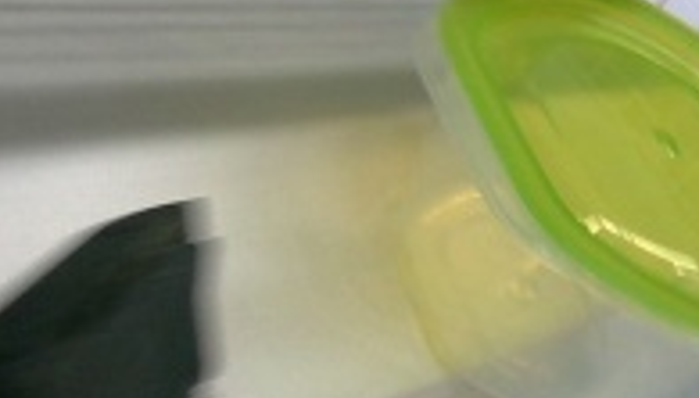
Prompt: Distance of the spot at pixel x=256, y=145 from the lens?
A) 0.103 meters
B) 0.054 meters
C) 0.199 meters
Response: C) 0.199 meters

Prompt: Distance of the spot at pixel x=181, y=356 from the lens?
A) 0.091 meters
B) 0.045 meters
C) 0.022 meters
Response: A) 0.091 meters

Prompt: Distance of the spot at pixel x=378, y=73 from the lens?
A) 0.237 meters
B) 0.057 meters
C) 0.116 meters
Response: A) 0.237 meters

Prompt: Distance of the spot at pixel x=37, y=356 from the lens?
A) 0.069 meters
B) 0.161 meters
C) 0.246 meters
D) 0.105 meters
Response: A) 0.069 meters

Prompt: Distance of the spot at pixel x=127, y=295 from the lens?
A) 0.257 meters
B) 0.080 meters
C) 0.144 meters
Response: B) 0.080 meters

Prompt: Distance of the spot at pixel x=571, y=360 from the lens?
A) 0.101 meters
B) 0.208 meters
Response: B) 0.208 meters

